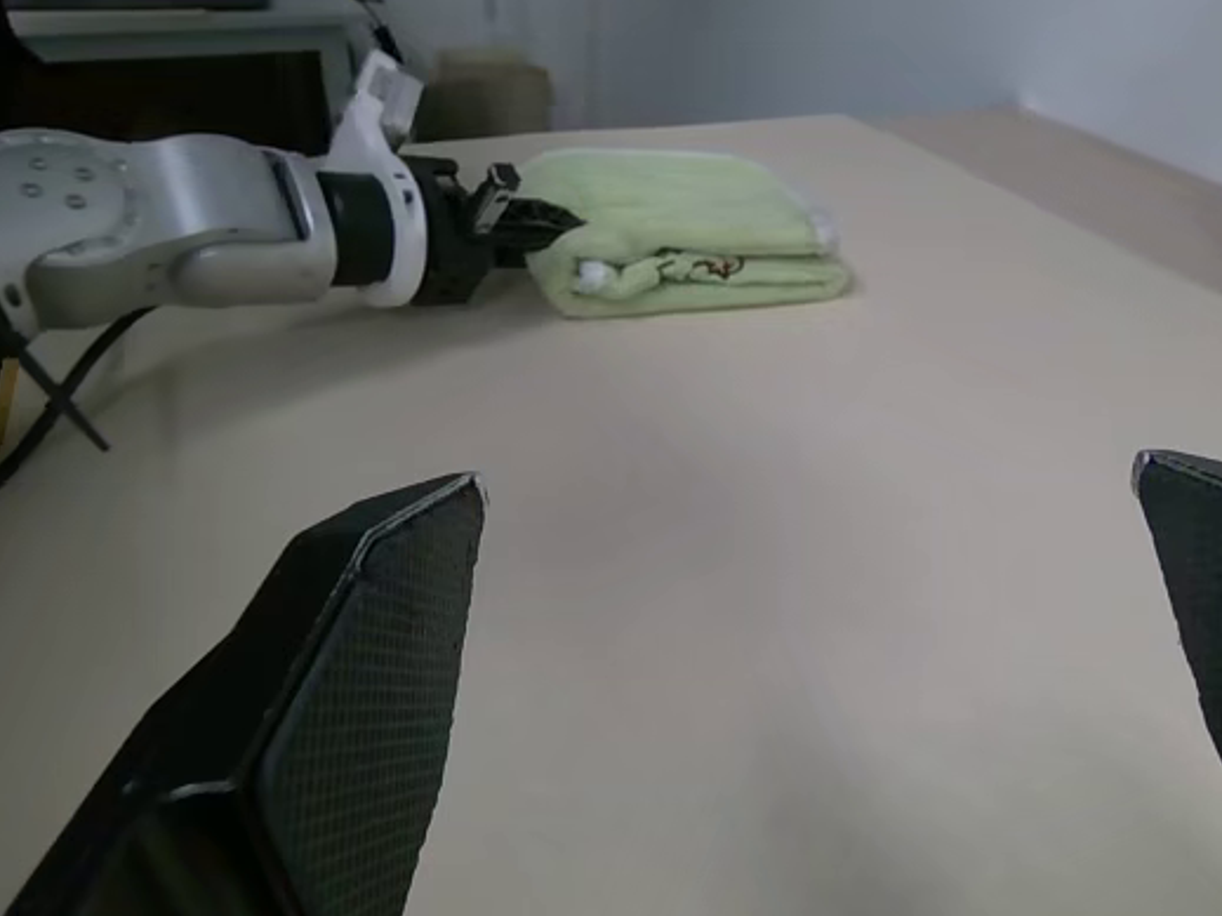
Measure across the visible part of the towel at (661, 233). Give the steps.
Actual size ~ 13.9 cm
Edge pixels: (566, 233), (834, 233)
Size in pixels = 834 - 566 = 268 px
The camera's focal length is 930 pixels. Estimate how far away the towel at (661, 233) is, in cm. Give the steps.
Depth = focal length * actual size / size in pixels = 930 * 13.9 / 268 = 48.2 cm
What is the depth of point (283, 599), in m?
0.07
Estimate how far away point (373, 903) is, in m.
0.07
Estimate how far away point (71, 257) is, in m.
0.30
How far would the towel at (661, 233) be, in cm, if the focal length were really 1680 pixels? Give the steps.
Depth = focal length * actual size / size in pixels = 1680 * 13.9 / 268 = 87.1 cm
